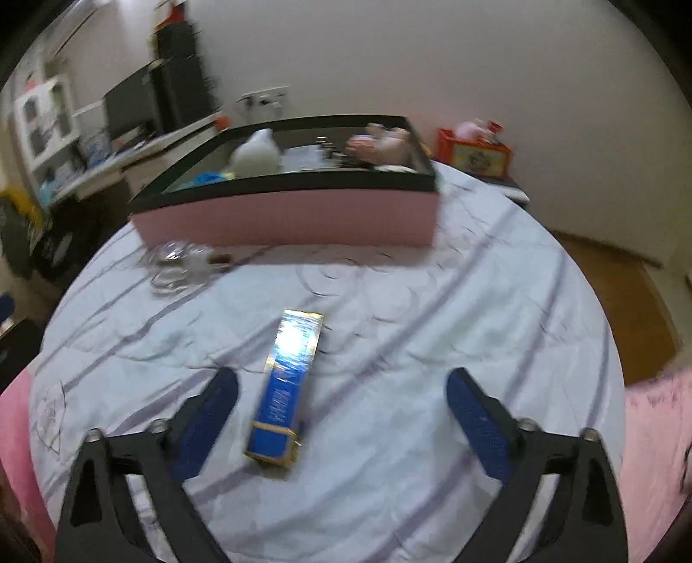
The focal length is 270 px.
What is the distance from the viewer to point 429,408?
0.361ft

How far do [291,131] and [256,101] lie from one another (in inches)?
42.07

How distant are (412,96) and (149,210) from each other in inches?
48.89

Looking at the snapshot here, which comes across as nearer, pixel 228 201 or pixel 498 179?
pixel 228 201

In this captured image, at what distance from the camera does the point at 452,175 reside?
273 millimetres

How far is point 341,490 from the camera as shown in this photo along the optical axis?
0.089m

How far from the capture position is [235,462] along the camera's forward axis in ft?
0.322

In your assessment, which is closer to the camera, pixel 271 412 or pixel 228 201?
pixel 271 412

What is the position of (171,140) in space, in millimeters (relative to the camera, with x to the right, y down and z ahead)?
(-667, -620, 765)

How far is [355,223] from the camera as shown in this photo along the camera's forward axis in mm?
182

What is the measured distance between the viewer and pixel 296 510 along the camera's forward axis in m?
0.083

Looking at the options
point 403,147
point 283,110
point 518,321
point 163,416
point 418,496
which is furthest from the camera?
point 283,110

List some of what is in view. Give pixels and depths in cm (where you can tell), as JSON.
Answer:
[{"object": "glass bottle", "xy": [181, 264]}, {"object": "blue carton", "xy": [285, 385], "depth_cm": 11.3}, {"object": "pink box", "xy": [285, 216], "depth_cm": 18.4}]

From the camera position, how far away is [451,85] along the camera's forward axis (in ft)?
2.813

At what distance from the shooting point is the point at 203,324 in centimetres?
15.3

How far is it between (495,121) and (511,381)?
139.2 centimetres

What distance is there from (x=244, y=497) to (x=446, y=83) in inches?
55.74

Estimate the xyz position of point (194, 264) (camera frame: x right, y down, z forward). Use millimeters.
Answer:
(-107, -24, 175)
